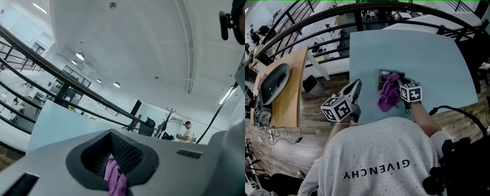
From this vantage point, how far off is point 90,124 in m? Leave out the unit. 0.65
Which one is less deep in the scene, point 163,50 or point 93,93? point 93,93
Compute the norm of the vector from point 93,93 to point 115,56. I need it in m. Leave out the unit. 3.54
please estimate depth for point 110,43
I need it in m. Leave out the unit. 2.97
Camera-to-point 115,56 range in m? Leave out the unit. 3.64
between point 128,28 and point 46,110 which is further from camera point 128,28
